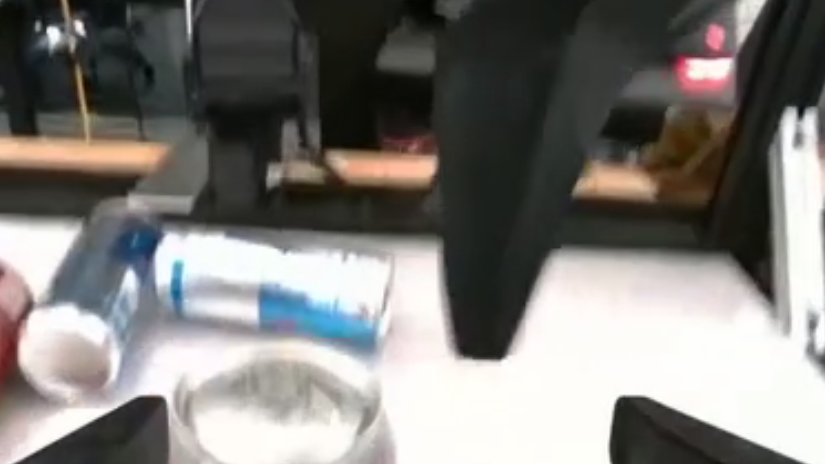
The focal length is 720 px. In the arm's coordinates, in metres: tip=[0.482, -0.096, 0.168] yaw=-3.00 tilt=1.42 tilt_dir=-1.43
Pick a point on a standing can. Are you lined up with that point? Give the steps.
Standing can: pixel (278, 447)
Spot straight below the gripper: below the picture
Offset right in the picture: about -0.018 m
Offset up in the picture: about 0.050 m
Picture right, in the arm's axes = (cos(yaw), sin(yaw)) = (cos(-3.00), sin(-3.00)) = (-0.990, -0.141)
Picture up, in the arm's axes = (-sin(yaw), cos(yaw)) = (0.141, -0.990)
Move = offset right * picture right + offset up * picture up = -0.018 * (-0.990, -0.141) + 0.050 * (0.141, -0.990) = (0.025, -0.047) m
Goal = tip + move = (0.482, -0.096) + (0.025, -0.047) = (0.507, -0.143) m
Distance to move = sqrt(0.025^2 + (-0.047)^2) = 0.053 m
Lined up (within 0.02 m)? 0.053 >= 0.02, so no
